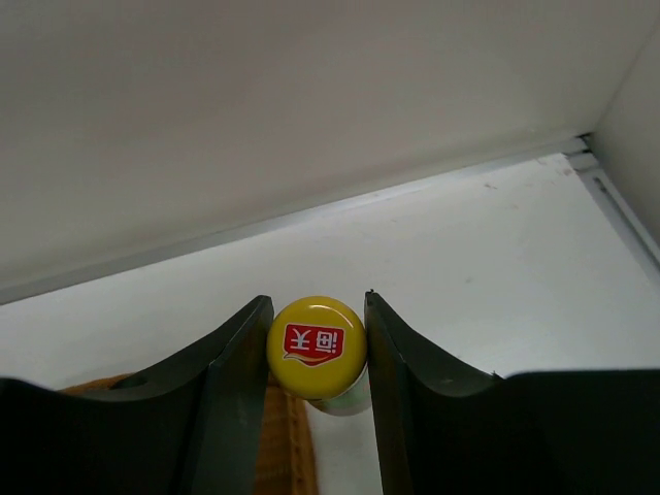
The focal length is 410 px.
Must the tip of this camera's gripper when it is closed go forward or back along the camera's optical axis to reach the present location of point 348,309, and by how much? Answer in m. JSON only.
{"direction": "back", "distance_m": 0.018}

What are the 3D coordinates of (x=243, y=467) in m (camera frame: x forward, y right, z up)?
(0.097, -0.021, -0.052)

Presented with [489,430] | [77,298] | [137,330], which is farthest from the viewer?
[77,298]

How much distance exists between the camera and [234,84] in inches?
14.65

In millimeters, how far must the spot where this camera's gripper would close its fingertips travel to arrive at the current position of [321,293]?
340

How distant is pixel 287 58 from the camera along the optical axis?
1.188 feet

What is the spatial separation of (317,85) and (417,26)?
4.13 inches

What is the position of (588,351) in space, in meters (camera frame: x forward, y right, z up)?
(0.416, 0.266, -0.104)

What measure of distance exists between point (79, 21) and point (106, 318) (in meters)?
0.347

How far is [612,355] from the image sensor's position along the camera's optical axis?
16.17 inches

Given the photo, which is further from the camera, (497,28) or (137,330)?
(137,330)

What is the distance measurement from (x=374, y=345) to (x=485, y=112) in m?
0.447

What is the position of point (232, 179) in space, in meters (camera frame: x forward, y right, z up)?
(0.484, -0.118, 0.085)

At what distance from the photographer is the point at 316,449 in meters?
0.406

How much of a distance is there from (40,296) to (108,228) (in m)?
0.146

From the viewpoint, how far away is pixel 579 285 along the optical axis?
450 millimetres

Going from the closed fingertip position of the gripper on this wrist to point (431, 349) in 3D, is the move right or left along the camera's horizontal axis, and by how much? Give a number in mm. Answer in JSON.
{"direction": "right", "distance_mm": 28}

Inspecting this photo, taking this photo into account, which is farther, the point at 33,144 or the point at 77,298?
the point at 77,298

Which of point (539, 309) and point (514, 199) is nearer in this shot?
point (539, 309)

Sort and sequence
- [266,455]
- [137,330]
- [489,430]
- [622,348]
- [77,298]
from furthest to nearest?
[77,298] → [137,330] → [622,348] → [266,455] → [489,430]

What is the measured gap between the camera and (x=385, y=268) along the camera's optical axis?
0.492 meters

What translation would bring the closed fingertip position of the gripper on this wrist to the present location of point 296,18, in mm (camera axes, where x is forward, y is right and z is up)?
(182, -24, 211)

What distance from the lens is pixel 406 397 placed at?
6.6 cm

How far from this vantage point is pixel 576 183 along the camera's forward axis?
1.685 feet

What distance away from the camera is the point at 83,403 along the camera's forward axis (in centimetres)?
4.1

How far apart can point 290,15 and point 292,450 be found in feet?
1.204

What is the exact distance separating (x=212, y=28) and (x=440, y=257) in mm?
337
